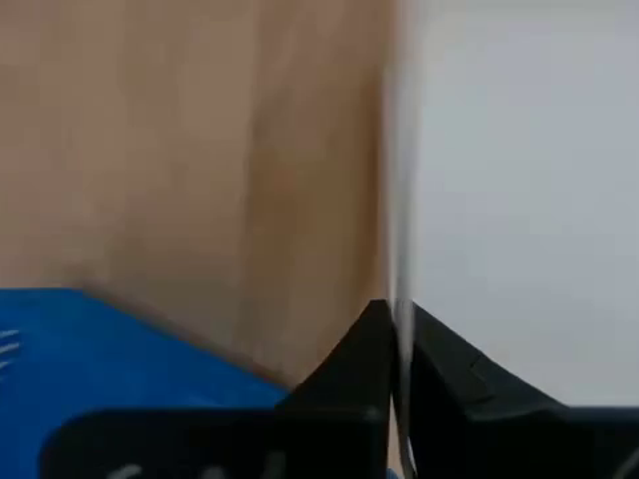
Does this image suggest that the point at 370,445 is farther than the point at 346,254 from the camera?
No

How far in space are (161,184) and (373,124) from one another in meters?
0.081

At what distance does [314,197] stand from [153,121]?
0.063 m

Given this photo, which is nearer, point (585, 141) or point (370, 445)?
point (370, 445)

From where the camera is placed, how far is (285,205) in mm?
167

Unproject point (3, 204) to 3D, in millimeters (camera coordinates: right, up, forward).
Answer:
(-109, 12, 158)

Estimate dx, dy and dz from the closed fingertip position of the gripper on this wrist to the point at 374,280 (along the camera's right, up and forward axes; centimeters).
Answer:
(0.2, 0.3, 6.4)

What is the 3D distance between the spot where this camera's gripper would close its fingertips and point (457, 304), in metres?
0.070

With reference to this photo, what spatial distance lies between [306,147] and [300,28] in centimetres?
4.3

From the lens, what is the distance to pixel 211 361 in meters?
0.160

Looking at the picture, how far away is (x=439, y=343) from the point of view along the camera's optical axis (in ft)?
0.257

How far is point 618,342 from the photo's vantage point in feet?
0.553

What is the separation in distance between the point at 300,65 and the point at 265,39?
0.050 ft

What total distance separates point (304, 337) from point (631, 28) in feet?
0.587

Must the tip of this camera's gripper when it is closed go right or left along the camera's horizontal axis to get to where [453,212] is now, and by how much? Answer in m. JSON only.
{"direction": "right", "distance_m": 0.032}

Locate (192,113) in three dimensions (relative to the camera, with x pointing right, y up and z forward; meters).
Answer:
(-0.045, 0.045, 0.160)

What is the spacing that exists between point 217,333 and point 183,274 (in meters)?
0.026

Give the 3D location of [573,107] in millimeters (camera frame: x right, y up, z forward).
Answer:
(100, 52, 162)

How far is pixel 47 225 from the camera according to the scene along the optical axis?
0.160 meters

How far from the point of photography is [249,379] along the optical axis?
0.160 m

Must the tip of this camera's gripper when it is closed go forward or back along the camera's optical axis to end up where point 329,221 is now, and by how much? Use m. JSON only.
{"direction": "forward", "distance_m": 0.061}

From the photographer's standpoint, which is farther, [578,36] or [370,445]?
[578,36]

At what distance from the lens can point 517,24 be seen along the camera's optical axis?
6.32 inches

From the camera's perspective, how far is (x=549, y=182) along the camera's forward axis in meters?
0.164

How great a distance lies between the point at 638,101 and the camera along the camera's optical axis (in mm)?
162
